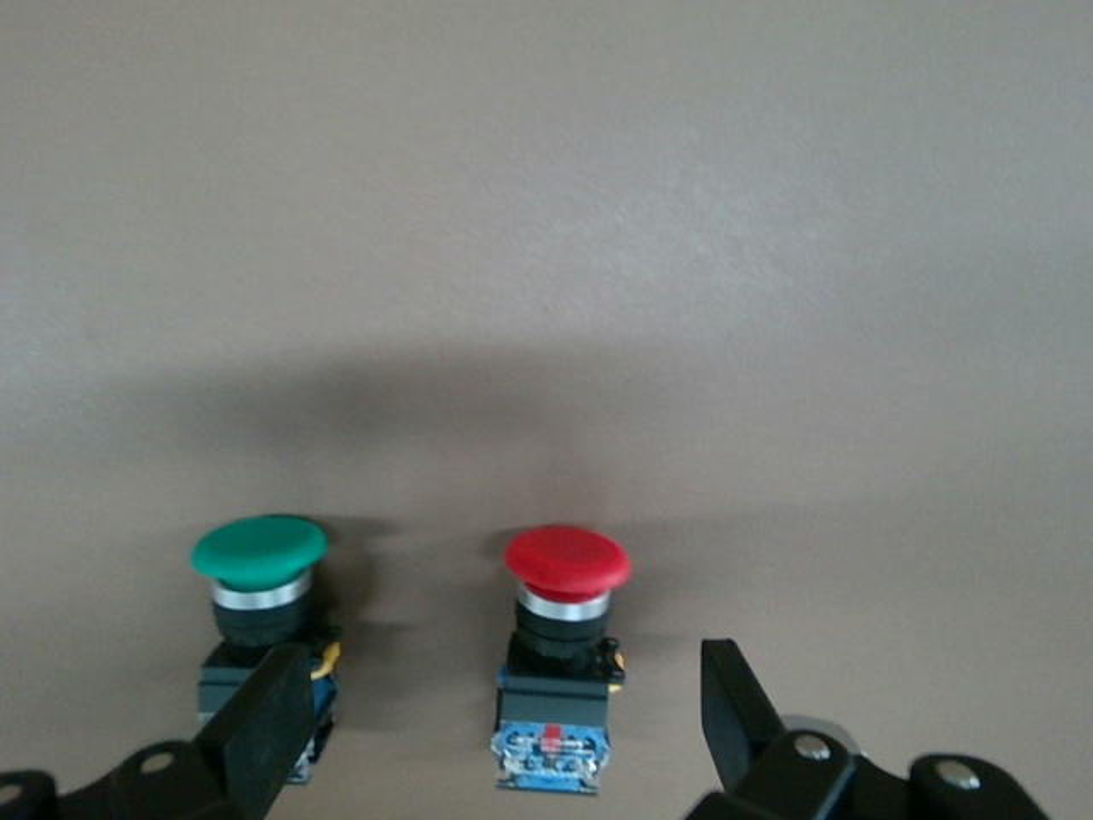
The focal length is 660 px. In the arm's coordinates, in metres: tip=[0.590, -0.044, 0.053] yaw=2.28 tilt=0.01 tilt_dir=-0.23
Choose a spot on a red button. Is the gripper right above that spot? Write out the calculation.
Red button: pixel (567, 564)
Spot straight below the gripper: (515, 591)
Error right in the picture ≈ 0.016 m
Error up in the picture ≈ 0.008 m
Picture right, in the arm's axes = (cos(yaw), sin(yaw)) = (cos(2.28), sin(2.28)) = (-0.651, 0.759)
Picture up, in the arm's axes = (-sin(yaw), cos(yaw)) = (-0.759, -0.651)
Move = error right × picture right + error up × picture up = 0.016 × (-0.651, 0.759) + 0.008 × (-0.759, -0.651) = (-0.016, 0.007) m
New position = tip + move = (0.590, -0.044) + (-0.016, 0.007) = (0.574, -0.037) m
Length of the move = √((-0.016)² + 0.007²) = 0.017 m
Lined up (within 0.02 m)? 0.017 < 0.02, so yes
